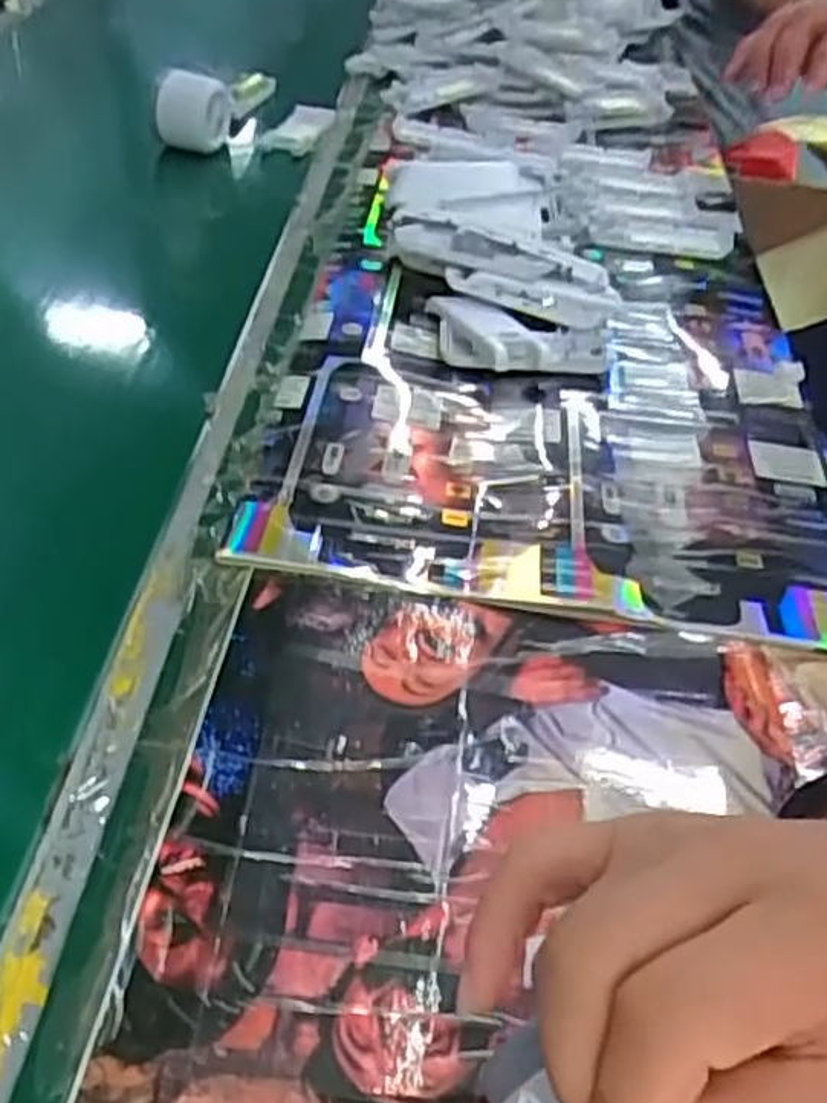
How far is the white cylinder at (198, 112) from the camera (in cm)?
83.9
